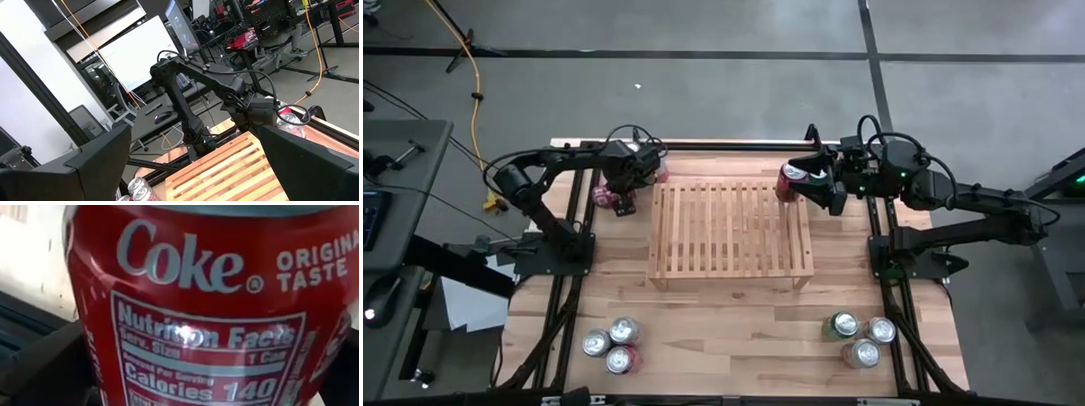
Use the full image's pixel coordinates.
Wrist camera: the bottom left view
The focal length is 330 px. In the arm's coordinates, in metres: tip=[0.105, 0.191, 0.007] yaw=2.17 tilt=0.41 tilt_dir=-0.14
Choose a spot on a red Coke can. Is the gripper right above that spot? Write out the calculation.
Red Coke can: pixel (223, 280)
Going straight down, the gripper lands at: (204, 329)
Error right in the image ≈ 0.008 m
Error up in the image ≈ 0.047 m
Image right, in the arm's axes = (cos(yaw), sin(yaw)) = (cos(2.17), sin(2.17)) = (-0.564, 0.826)
Image up, in the arm's axes = (-sin(yaw), cos(yaw)) = (-0.826, -0.564)
Move = error right × image right + error up × image up = 0.008 × (-0.564, 0.826) + 0.047 × (-0.826, -0.564) = (-0.043, -0.020) m
Target = tip + move = (0.105, 0.191) + (-0.043, -0.020) = (0.062, 0.171) m
Distance to move = √((-0.043)² + (-0.020)²) = 0.047 m
Lined up (within 0.02 m)? 0.047 ≥ 0.02, so no
